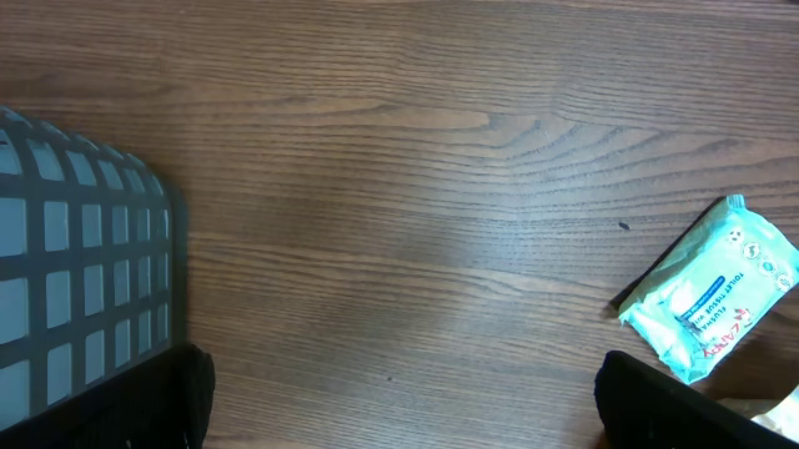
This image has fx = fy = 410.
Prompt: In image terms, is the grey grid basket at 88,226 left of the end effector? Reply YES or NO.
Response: YES

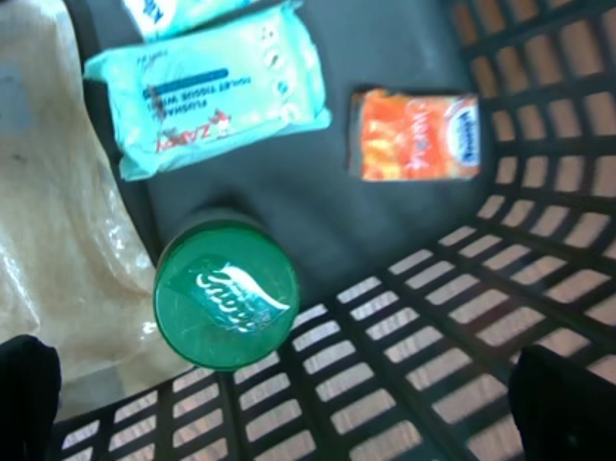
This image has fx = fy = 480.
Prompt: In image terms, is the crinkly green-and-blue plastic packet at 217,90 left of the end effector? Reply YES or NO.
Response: YES

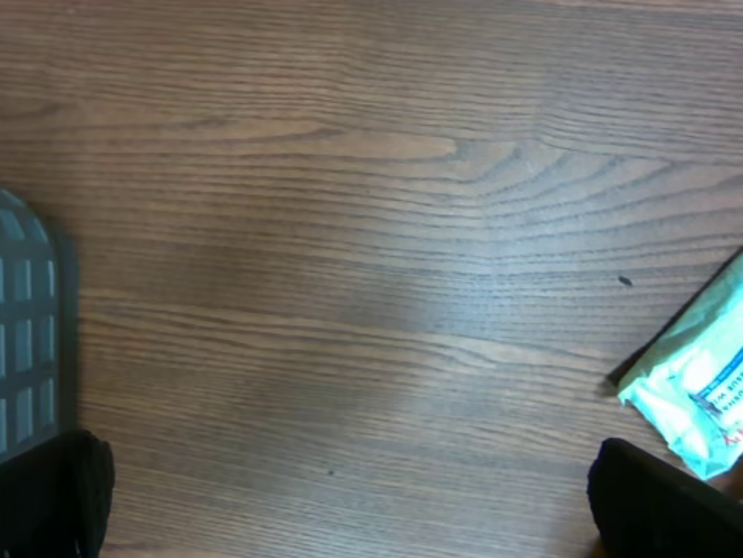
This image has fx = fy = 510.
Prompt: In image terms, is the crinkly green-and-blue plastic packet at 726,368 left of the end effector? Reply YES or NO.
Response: NO

